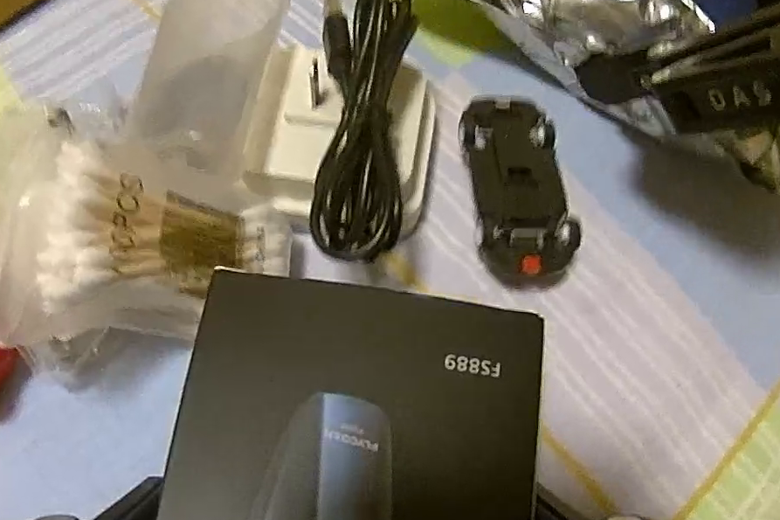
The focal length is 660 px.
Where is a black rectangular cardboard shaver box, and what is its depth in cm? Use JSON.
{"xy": [348, 495], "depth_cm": 12.5}
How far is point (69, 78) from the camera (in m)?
0.246
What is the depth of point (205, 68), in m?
0.189
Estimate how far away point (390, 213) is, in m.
0.172
